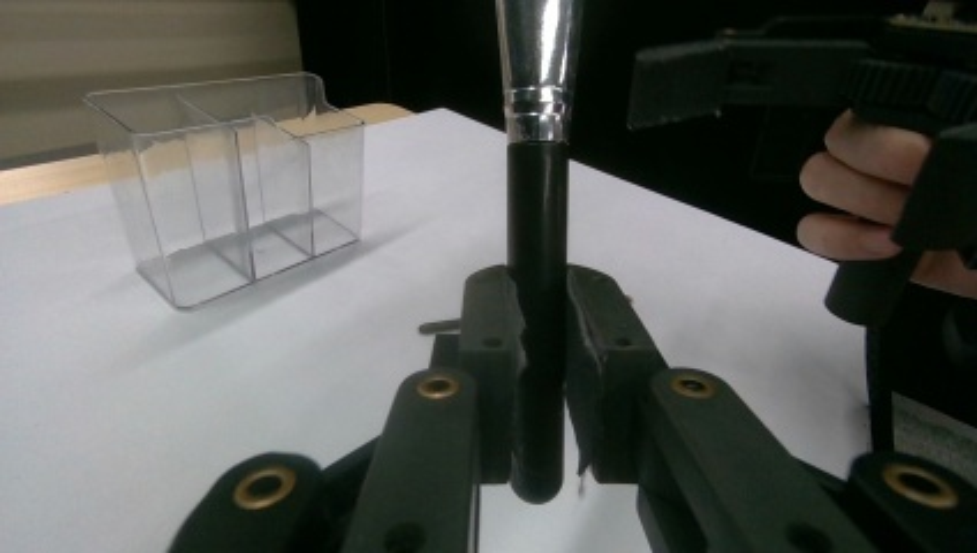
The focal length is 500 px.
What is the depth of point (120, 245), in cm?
30.7
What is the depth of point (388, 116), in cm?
63.0
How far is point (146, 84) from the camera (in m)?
1.334
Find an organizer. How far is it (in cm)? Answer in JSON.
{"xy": [231, 155], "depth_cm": 24.8}
